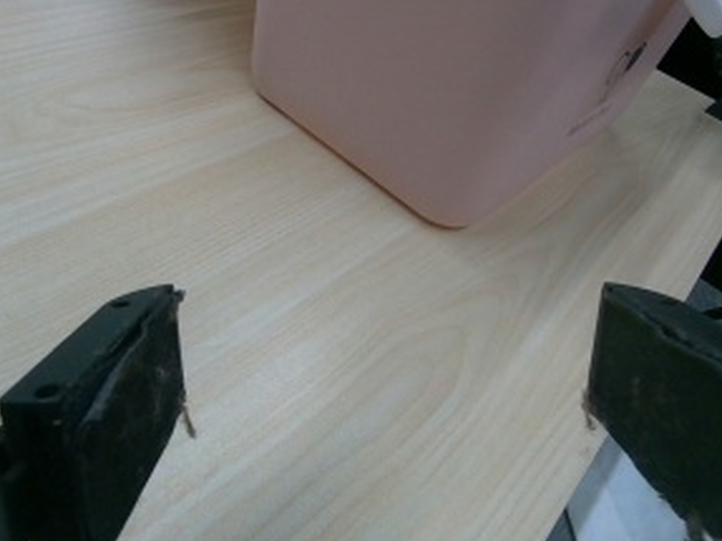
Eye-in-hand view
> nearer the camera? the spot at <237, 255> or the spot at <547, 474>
the spot at <547, 474>
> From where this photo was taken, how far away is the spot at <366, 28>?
22.5 cm
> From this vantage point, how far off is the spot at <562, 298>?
24.3 cm
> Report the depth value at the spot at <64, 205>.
20.4 cm
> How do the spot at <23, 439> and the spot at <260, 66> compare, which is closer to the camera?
the spot at <23, 439>
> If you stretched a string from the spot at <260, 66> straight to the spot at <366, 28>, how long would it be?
7.2 cm
